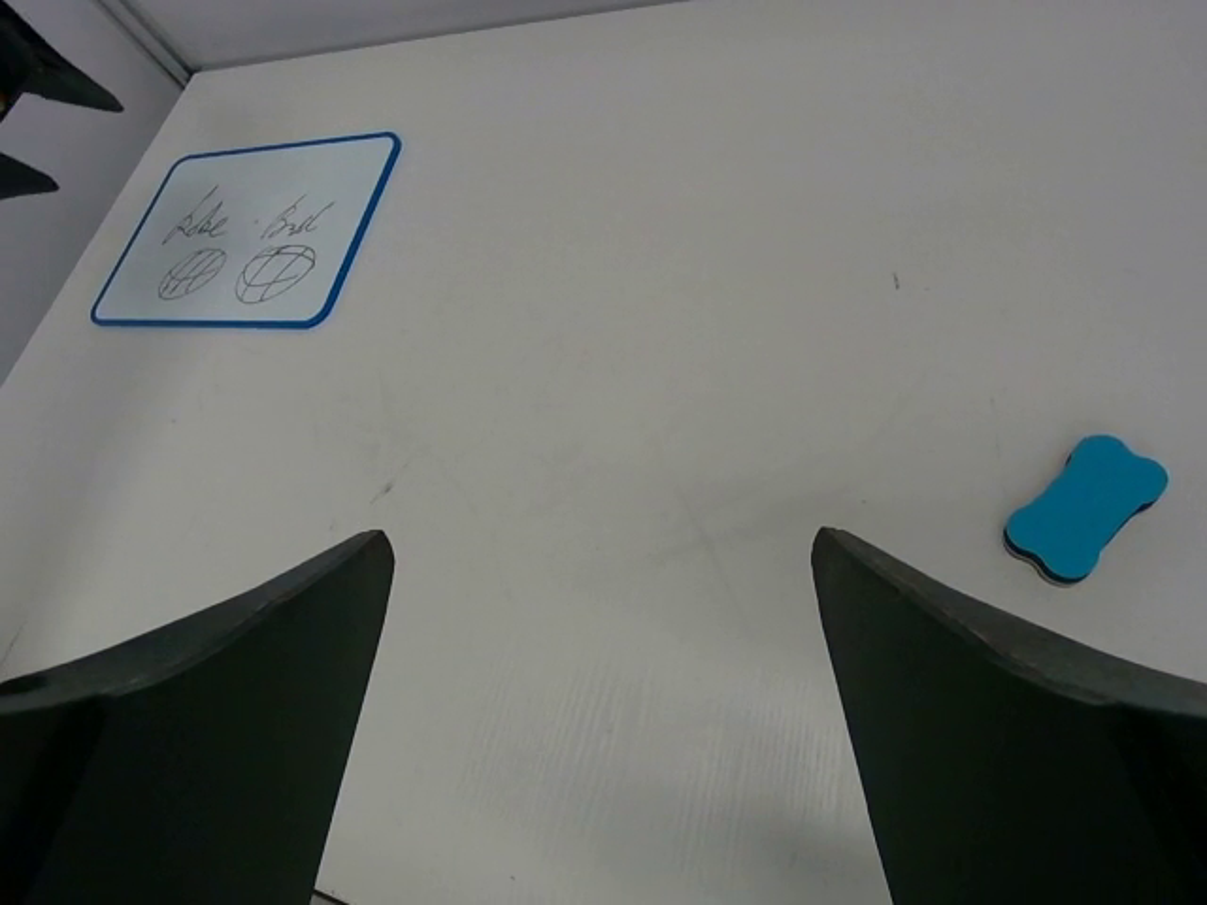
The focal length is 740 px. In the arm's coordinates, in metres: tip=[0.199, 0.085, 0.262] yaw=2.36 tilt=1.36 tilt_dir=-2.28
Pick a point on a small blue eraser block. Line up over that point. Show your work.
Small blue eraser block: pixel (1062, 528)
Going straight down, the gripper lands at: (771, 718)
Offset right in the picture ≈ 0.152 m
Offset up in the picture ≈ 0.084 m
Picture right, in the arm's axes = (cos(yaw), sin(yaw)) = (cos(2.36), sin(2.36)) = (-0.710, 0.704)
Picture up, in the arm's axes = (-sin(yaw), cos(yaw)) = (-0.704, -0.710)
Move = offset right × picture right + offset up × picture up = 0.152 × (-0.710, 0.704) + 0.084 × (-0.704, -0.710) = (-0.167, 0.047) m
New position = tip + move = (0.199, 0.085) + (-0.167, 0.047) = (0.032, 0.132) m
Distance to move = √((-0.167)² + 0.047²) = 0.173 m
Lined up before moving (within 0.02 m)? 0.173 ≥ 0.02, so no
